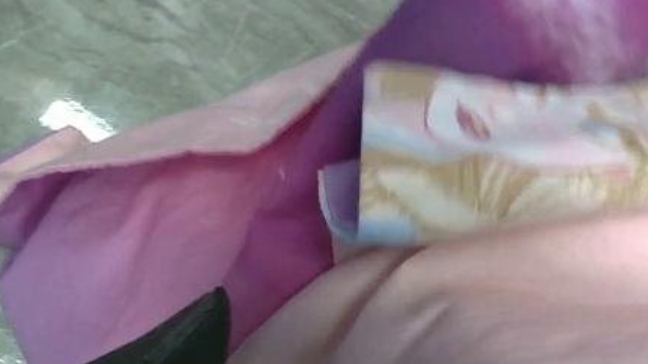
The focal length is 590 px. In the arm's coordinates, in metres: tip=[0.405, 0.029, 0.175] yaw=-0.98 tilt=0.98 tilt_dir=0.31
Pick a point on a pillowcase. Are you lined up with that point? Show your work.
Pillowcase: at (549, 295)
Spot straight below the gripper: (327, 308)
Offset right in the image ~ 0.028 m
Offset up in the image ~ 0.005 m
Image right, in the arm's axes = (cos(yaw), sin(yaw)) = (cos(-0.98), sin(-0.98)) = (0.557, -0.830)
Image up, in the arm's axes = (-sin(yaw), cos(yaw)) = (0.830, 0.557)
Move = offset right * image right + offset up * image up = 0.028 * (0.557, -0.830) + 0.005 * (0.830, 0.557) = (0.020, -0.020) m
Goal = tip + move = (0.405, 0.029) + (0.020, -0.020) = (0.425, 0.009) m
Distance to move = sqrt(0.020**2 + (-0.020)**2) = 0.028 m
Lined up (within 0.02 m)? 0.028 >= 0.02, so no
